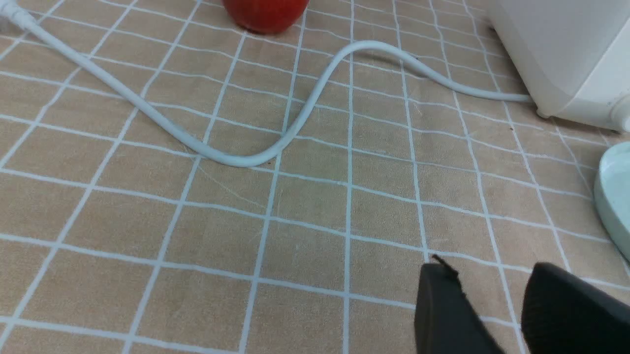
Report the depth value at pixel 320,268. around 245 millimeters
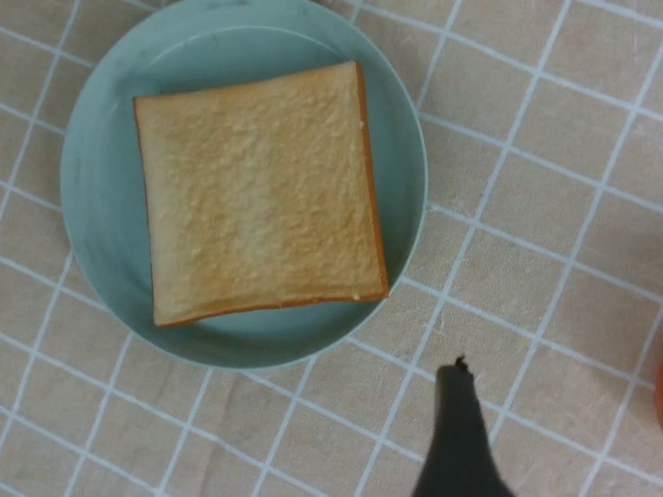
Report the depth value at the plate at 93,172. around 332 millimeters
